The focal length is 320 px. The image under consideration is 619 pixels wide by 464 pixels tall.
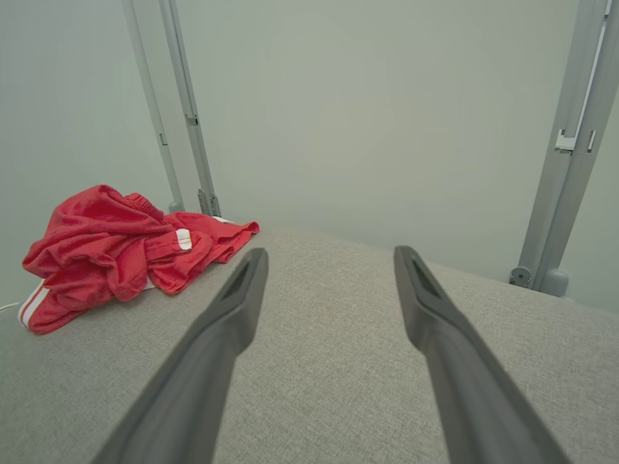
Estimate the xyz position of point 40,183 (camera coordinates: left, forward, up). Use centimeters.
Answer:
(64.0, 75.6, 11.4)

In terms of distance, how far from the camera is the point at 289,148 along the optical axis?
2.826 ft

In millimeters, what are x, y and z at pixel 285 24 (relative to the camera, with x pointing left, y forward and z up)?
(55, 721, 476)

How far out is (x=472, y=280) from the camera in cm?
38.7

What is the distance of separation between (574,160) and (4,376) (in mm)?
805

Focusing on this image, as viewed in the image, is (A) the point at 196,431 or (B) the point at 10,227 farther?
(B) the point at 10,227

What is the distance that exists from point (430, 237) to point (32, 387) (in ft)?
2.244

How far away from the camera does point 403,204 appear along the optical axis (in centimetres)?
71.4

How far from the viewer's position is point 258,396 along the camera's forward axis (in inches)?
9.94

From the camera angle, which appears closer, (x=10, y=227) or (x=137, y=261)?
(x=137, y=261)

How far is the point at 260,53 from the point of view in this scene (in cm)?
79.9

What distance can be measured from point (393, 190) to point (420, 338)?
66.5 centimetres

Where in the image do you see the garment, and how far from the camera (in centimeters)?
(118, 251), 38.2 centimeters

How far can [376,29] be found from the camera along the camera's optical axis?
606mm

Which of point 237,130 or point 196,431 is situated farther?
point 237,130

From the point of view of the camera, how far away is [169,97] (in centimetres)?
98.5

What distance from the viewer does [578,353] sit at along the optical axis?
0.264 meters

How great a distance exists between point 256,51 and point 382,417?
847 mm
